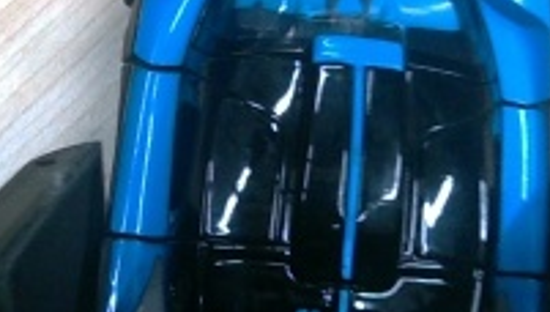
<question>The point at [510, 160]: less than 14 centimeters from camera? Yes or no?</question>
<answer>Yes</answer>
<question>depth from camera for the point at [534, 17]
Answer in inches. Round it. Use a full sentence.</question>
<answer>From where the picture was taken, the point at [534, 17] is about 3 inches away.</answer>
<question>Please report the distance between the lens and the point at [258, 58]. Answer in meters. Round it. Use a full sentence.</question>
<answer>From where the picture was taken, the point at [258, 58] is about 0.07 meters away.</answer>
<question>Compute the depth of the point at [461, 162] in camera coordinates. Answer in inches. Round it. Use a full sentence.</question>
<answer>The estimated depth of the point at [461, 162] from the camera is 3 inches.</answer>
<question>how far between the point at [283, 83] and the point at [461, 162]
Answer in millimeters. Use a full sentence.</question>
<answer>The estimated distance from the point at [461, 162] to the point at [283, 83] is 24 millimeters.</answer>
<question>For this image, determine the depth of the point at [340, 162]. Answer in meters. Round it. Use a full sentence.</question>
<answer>In this image, the depth of the point at [340, 162] is roughly 0.07 meters.</answer>
